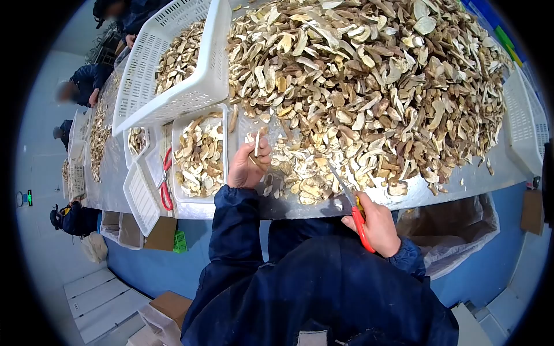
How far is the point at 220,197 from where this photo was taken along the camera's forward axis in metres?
0.343

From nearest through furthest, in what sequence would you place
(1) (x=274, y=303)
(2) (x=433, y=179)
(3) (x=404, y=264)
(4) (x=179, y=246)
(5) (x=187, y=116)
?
(1) (x=274, y=303) < (3) (x=404, y=264) < (2) (x=433, y=179) < (5) (x=187, y=116) < (4) (x=179, y=246)

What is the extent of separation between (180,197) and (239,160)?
293mm

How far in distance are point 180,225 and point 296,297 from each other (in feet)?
5.403

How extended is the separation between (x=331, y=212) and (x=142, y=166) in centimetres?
71.0

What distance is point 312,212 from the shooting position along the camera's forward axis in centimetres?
41.6

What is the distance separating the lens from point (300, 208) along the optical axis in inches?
16.63

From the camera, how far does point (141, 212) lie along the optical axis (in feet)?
1.898

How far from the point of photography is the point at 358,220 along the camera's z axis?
0.282m

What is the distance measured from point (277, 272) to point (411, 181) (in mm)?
365

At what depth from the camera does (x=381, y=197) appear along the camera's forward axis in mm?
379

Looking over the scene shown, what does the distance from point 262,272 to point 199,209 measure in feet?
1.161

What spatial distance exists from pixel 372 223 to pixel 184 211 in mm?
537

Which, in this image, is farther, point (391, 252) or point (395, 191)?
point (395, 191)

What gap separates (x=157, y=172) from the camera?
1.697 ft

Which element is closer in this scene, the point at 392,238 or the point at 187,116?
the point at 392,238

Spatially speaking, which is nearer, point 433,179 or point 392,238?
point 392,238

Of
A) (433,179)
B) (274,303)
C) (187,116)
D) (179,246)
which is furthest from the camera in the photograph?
(179,246)

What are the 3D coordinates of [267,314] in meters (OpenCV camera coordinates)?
(-0.023, 0.162, 0.175)

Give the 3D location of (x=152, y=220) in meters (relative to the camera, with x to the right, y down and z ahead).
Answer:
(-0.539, 0.150, 0.555)

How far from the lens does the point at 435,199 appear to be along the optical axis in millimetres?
342

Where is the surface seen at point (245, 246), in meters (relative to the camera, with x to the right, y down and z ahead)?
(-0.087, 0.135, 0.359)

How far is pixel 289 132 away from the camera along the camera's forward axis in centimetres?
40.7
